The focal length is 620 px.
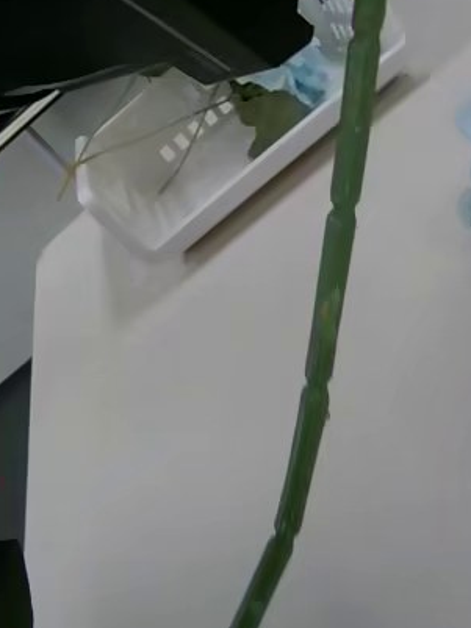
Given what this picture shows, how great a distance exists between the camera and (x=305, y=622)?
303 millimetres

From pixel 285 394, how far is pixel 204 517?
0.300 ft

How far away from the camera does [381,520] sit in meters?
0.310

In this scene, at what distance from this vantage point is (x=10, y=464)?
2.269 m

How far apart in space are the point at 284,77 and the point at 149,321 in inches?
11.28

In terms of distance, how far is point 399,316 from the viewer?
1.283 ft

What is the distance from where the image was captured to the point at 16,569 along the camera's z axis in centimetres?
10.7

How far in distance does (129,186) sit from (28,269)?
1895mm

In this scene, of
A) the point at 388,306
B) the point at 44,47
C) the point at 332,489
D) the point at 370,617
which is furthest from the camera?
the point at 388,306

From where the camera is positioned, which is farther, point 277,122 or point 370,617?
point 277,122

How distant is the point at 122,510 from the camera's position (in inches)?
17.37

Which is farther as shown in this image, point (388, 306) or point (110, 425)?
point (110, 425)

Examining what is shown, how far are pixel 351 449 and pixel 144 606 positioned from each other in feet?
0.498

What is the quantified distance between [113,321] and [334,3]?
16.67 inches

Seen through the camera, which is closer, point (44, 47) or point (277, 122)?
point (44, 47)

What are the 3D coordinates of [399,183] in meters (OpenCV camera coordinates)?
(0.132, -0.105, 0.484)

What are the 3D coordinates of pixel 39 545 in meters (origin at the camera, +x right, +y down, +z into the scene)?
(-0.145, 0.171, 0.475)

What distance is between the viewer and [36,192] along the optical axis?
2.413 meters

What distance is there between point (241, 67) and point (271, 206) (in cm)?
45.6

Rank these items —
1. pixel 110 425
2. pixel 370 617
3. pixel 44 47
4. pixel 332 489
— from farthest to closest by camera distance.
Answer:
pixel 110 425 → pixel 332 489 → pixel 370 617 → pixel 44 47

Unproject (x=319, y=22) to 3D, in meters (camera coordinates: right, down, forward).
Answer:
(0.103, -0.355, 0.716)

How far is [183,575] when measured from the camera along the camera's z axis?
0.369 metres

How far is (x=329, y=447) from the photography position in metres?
0.360
